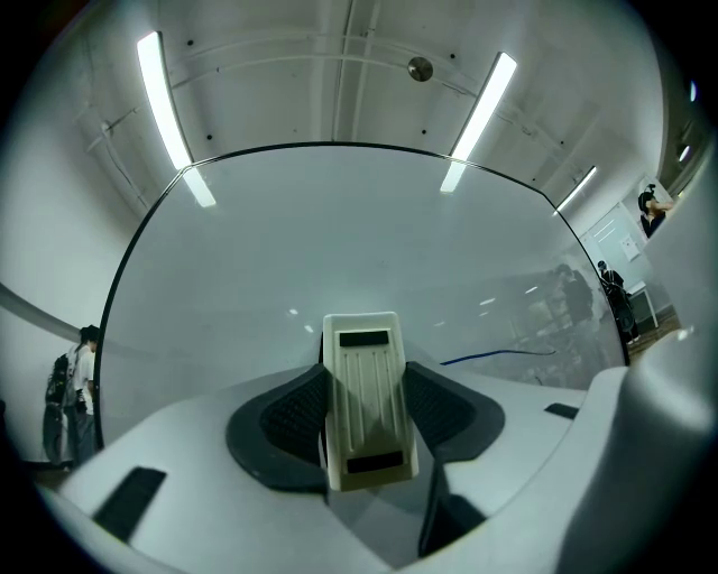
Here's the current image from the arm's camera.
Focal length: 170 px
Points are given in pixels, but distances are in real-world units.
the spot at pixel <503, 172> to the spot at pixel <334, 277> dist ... 412 centimetres
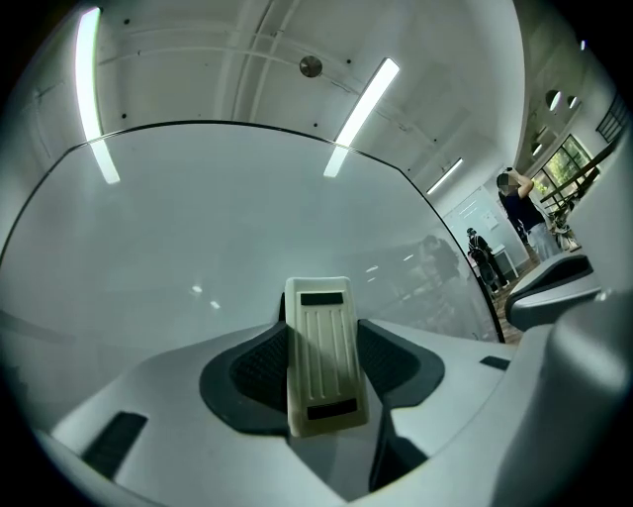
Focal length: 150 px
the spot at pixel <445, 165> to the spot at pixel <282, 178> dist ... 606 centimetres
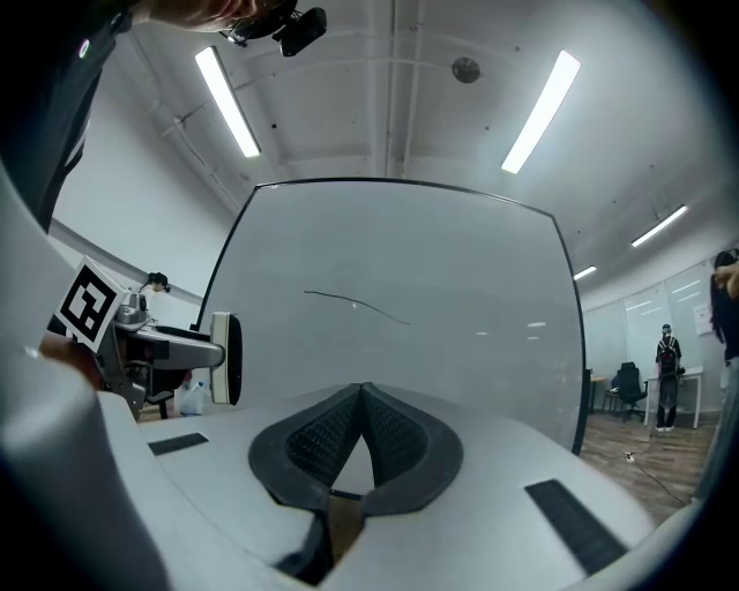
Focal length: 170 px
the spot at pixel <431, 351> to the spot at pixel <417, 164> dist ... 269 centimetres
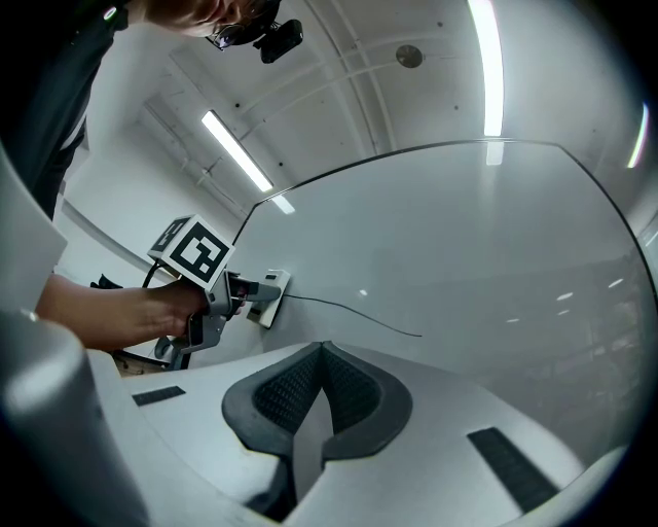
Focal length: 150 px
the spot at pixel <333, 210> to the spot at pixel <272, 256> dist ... 20 centimetres
